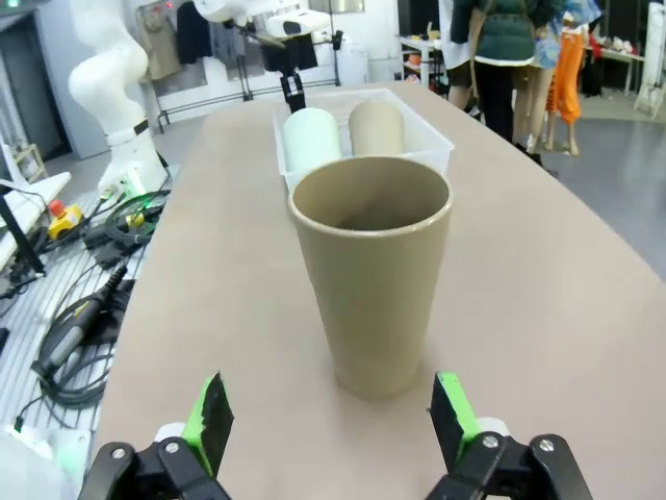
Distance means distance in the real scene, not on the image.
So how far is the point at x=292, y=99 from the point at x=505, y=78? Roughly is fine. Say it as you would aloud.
one thousand six hundred fifty-one millimetres

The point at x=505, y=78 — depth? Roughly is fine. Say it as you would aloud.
one thousand six hundred eighty-two millimetres

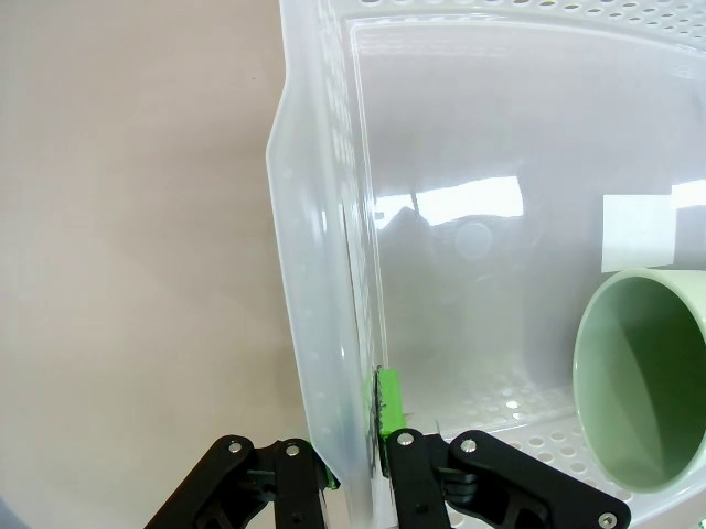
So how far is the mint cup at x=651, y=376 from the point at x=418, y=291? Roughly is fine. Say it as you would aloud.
one hundred thirty-two millimetres

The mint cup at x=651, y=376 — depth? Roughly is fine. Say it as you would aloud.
one hundred fifty-eight millimetres

